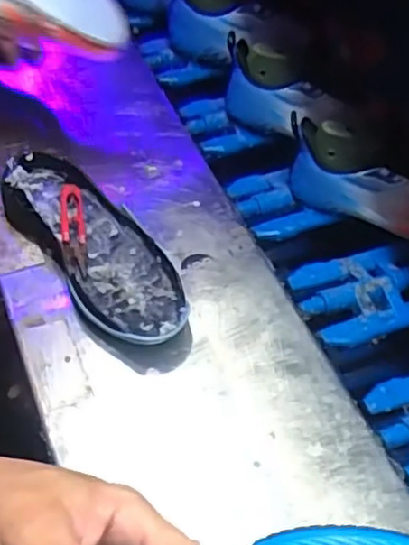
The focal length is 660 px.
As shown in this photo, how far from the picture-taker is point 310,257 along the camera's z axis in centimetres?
69.3

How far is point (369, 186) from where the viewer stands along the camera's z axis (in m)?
0.67

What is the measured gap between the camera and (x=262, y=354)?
0.56m

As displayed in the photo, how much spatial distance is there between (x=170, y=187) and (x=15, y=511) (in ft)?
1.47

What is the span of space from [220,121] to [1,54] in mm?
262

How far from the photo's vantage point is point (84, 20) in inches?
24.70

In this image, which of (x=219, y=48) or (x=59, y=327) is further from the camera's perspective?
(x=219, y=48)

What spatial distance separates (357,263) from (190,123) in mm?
270

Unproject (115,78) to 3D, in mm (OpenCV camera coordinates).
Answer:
(-107, -231, 798)

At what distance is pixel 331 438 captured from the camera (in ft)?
1.68

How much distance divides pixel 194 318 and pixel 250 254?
0.326 feet

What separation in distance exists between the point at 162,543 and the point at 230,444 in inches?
8.40

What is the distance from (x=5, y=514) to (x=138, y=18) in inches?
33.22

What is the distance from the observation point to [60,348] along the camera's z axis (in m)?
0.55

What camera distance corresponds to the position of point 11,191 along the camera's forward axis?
60.7 centimetres

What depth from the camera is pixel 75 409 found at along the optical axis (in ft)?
1.70

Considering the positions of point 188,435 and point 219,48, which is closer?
point 188,435

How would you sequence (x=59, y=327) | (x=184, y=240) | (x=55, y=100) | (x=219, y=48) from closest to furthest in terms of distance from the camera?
(x=59, y=327) < (x=184, y=240) < (x=55, y=100) < (x=219, y=48)

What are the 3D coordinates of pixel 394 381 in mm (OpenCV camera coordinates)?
(166, 96, 590)

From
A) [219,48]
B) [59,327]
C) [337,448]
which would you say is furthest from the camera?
[219,48]

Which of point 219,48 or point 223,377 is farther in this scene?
point 219,48

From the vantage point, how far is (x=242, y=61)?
0.77 meters

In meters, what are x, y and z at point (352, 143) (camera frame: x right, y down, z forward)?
(0.143, -0.124, 0.665)
